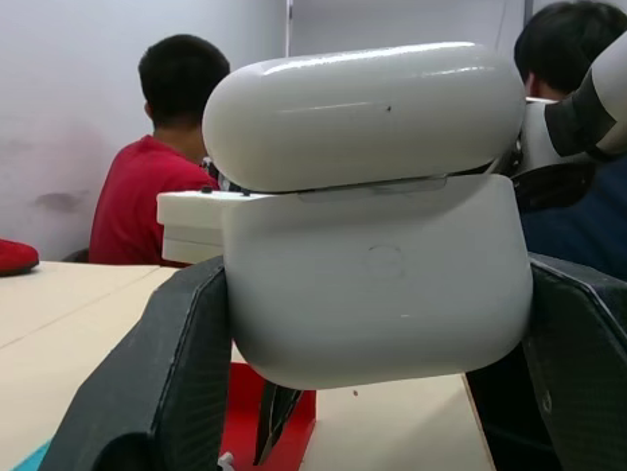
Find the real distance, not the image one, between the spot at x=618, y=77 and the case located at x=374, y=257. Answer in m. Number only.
0.272

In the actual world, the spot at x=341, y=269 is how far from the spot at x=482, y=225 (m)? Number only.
0.024

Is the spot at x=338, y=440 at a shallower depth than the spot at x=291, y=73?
no

